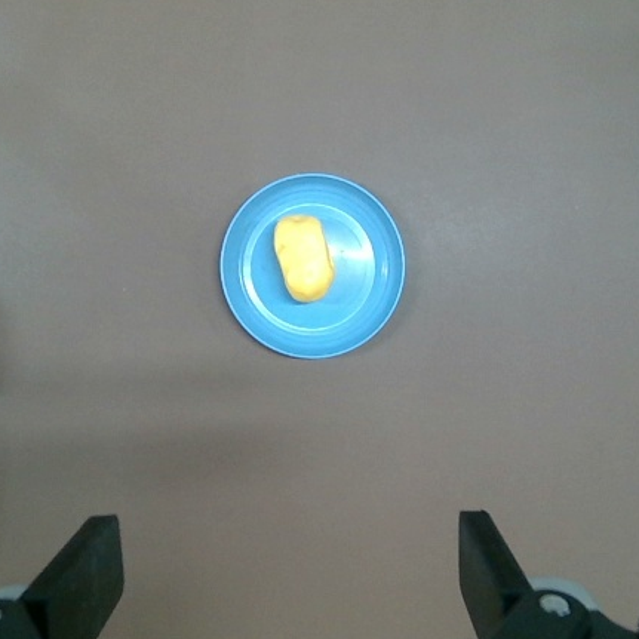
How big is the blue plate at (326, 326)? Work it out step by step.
Real size ≈ 19.8 cm
Edges: (312, 174), (312, 358)
Apparent size = 358 − 174 = 184 px
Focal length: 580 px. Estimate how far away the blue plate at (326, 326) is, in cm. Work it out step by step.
Distance = focal length × real size ÷ apparent size = 580 × 19.8 ÷ 184 = 62.4 cm
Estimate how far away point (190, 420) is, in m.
0.640
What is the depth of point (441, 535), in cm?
65.2
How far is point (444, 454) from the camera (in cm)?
64.9
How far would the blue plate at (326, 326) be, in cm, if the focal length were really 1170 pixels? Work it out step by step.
Distance = focal length × real size ÷ apparent size = 1170 × 19.8 ÷ 184 = 125.9 cm
